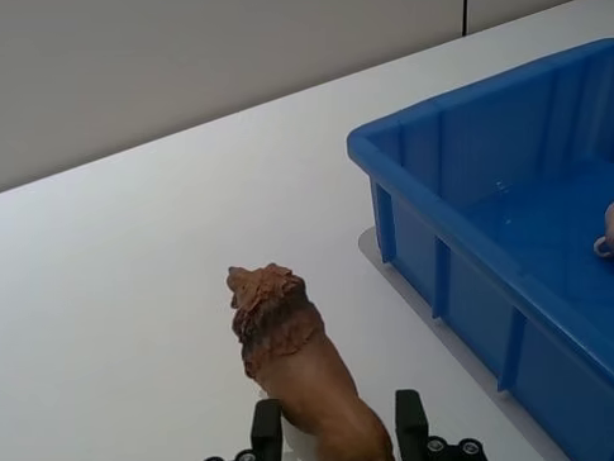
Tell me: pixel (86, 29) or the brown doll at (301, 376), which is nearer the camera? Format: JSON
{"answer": "brown doll at (301, 376)"}
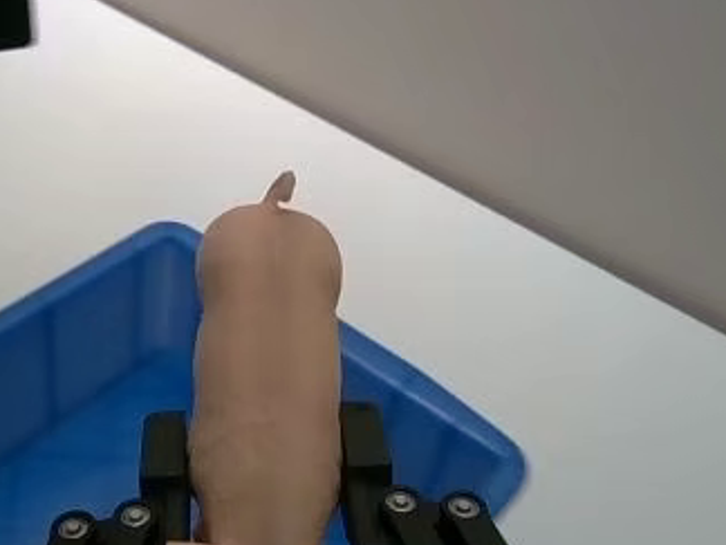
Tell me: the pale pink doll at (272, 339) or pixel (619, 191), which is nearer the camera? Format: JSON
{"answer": "pale pink doll at (272, 339)"}
